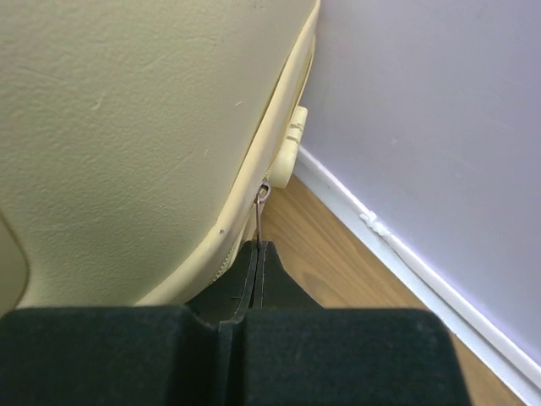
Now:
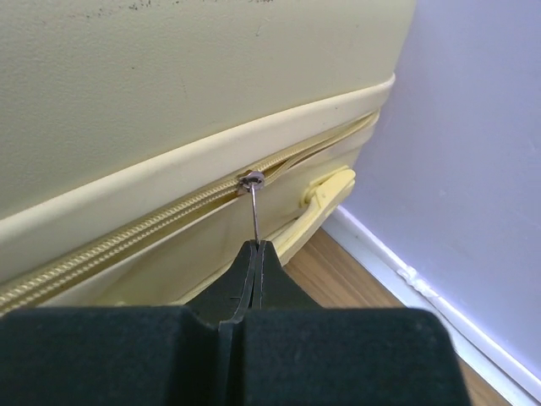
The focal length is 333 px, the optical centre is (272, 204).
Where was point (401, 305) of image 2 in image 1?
[358, 241]
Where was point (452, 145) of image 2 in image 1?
[401, 95]
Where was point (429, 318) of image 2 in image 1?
on the gripper
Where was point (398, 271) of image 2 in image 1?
[360, 215]
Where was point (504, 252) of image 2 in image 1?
[442, 189]
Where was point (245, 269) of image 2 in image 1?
on the gripper
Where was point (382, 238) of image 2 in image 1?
[349, 188]
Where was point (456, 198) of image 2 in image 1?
[405, 143]
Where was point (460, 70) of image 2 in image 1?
[404, 27]
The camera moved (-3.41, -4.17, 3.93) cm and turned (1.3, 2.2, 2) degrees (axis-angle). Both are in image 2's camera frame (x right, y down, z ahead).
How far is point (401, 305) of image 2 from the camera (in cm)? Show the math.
Match in image 1: (358, 241)
Lens distortion: small
Without the rotation = (358, 241) rotated by (-1.3, -2.2, -2) degrees = (346, 246)
Disparity in y = 246 - 305 = -59 px
Pixels from centre = 246 - 204 = 42 px
Depth = (focal length * move down - pixels from centre * move ahead) / disparity = (333 * (-4.17) - 42 * 3.93) / (-59) = (-1388.61 - 165.06) / (-59) = -1553.67 / (-59) = 26.3 cm
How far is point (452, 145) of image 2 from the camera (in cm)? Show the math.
Match in image 1: (401, 95)
Lens distortion: small
Without the rotation = (401, 95) rotated by (-1.3, -2.2, -2) degrees = (382, 101)
Disparity in x = 382 - 452 = -70 px
Pixels from centre = 382 - 272 = 110 px
Depth = (focal length * move right - pixels from centre * move ahead) / disparity = (333 * (-3.41) - 110 * 3.93) / (-70) = (-1135.53 - 432.3) / (-70) = -1567.83 / (-70) = 22.4 cm
